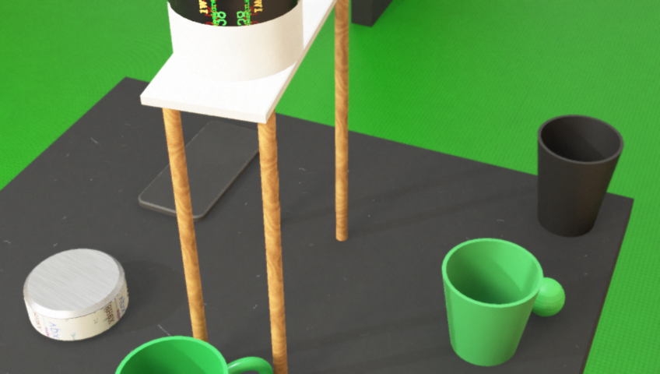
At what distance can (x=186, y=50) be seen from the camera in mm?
639

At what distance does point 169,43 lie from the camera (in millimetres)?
2876

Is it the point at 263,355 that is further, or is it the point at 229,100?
the point at 263,355

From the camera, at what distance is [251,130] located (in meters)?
1.07

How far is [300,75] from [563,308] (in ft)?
6.33

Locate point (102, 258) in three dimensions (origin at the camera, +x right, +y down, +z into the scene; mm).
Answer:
(-199, 62, 871)

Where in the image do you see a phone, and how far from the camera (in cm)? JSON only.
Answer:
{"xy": [206, 169], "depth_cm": 101.4}

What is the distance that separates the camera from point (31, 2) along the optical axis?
307.7 centimetres

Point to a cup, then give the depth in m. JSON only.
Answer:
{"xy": [493, 284], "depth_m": 0.837}

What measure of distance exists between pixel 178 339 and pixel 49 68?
85.98 inches

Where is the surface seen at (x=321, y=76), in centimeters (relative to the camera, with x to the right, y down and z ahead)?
(-2.2, -30.2, 272.7)

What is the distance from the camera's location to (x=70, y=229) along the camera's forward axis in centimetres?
95.5

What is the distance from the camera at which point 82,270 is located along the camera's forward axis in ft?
2.82

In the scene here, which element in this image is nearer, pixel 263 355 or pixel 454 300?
pixel 454 300

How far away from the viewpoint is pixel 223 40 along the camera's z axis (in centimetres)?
62.1

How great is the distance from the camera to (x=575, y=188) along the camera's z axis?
35.20 inches

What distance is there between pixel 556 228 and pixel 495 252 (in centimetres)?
14.0

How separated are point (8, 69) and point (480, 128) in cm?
131.3

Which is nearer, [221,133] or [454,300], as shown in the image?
[454,300]
